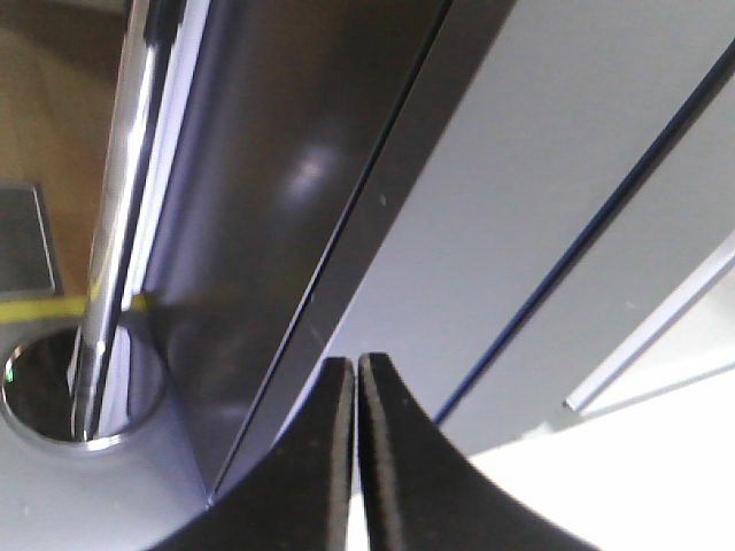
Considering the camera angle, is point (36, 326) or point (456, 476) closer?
point (456, 476)

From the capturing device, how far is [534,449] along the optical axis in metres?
1.458

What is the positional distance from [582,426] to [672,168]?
0.958 m

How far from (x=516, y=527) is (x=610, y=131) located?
0.719 m

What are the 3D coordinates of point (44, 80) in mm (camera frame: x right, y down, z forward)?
(-1026, -574, 1935)

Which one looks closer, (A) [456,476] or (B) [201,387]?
(A) [456,476]

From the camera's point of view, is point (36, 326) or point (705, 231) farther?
point (36, 326)

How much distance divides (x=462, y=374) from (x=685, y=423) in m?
1.072

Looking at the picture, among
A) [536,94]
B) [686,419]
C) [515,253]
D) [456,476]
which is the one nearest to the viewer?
[456,476]

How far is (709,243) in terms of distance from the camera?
3.262 feet

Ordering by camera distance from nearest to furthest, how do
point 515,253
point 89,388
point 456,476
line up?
point 456,476 < point 515,253 < point 89,388

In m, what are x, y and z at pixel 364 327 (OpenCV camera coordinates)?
(0.020, 0.100, 0.735)

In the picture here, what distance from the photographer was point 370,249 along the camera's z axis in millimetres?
623

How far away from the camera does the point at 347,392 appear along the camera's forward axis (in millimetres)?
99

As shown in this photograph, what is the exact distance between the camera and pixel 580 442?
1.486 m

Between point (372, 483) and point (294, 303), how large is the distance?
2.096 feet

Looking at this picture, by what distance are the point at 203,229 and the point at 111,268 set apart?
16.7cm

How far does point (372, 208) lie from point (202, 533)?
539 mm

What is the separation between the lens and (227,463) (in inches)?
40.90

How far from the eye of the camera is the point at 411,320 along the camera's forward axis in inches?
30.65

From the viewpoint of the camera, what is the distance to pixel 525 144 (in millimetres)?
621

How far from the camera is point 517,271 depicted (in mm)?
817

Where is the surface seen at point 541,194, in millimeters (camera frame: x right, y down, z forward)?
(242, -71, 713)
